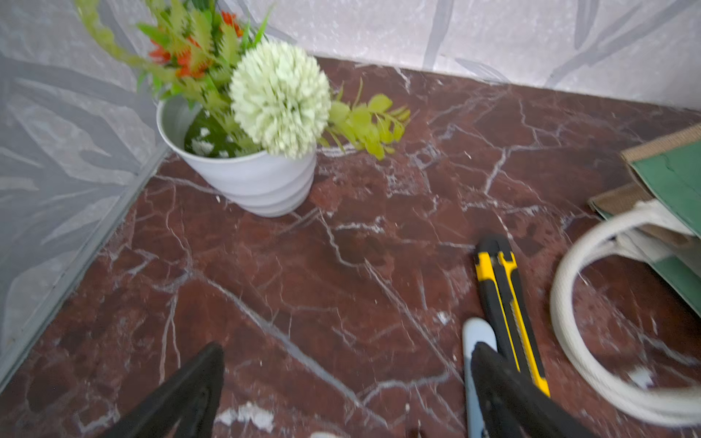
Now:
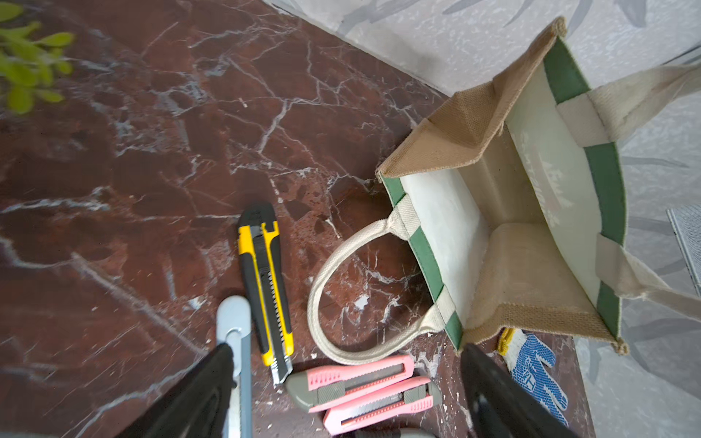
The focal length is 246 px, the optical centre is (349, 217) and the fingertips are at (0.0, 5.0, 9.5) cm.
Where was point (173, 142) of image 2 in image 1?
[420, 187]
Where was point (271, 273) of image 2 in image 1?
[514, 304]
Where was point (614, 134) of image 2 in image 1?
out of view
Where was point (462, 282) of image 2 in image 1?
out of view
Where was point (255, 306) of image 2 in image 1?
[501, 334]
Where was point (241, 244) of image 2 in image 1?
[481, 270]
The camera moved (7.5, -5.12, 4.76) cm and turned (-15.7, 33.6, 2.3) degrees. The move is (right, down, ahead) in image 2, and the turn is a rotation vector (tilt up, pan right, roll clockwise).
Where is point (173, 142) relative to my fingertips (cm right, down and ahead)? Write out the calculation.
Same point in image 1: (420, 187)
Lens distortion: small
Without the rotation = (420, 187) rotated by (15.7, -33.6, -2.3) degrees = (267, 112)
Shift in x = 267 − 173 = 94 px
Pixels from centre = 267 − 349 = -82 px
Depth = (focal length × move right − pixels from centre × move ahead) ÷ shift = (246 × 7.5 − (-82) × 4.76) ÷ 94 = (1845 − (-390.32)) ÷ 94 = 2235.32 ÷ 94 = 23.8 cm
Right of the camera ≈ -17.1 cm
Down from the camera ≈ -6.9 cm
From the fingertips = (right, down, depth) − fingertips = (-17.1, -6.9, 23.8) − (0.0, 5.0, 9.5) = (-17.1, -11.9, 14.3) cm
Between the fingers? no
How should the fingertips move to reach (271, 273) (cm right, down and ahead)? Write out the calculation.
Same point in image 1: (514, 304)
Lens distortion: small
Without the rotation = (514, 304) rotated by (15.7, -33.6, -2.3) degrees = (348, 221)
Shift in x = 348 − 271 = 77 px
Pixels from centre = 348 − 349 = -1 px
Depth = (focal length × move right − pixels from centre × move ahead) ÷ shift = (246 × 7.5 − (-1) × 4.76) ÷ 77 = (1845 − (-4.76)) ÷ 77 = 1849.76 ÷ 77 = 24.0 cm
Right of the camera ≈ -7.5 cm
Down from the camera ≈ 5.1 cm
From the fingertips = (right, down, depth) − fingertips = (-7.5, 5.1, 24.0) − (0.0, 5.0, 9.5) = (-7.5, 0.1, 14.5) cm
Between the fingers? no
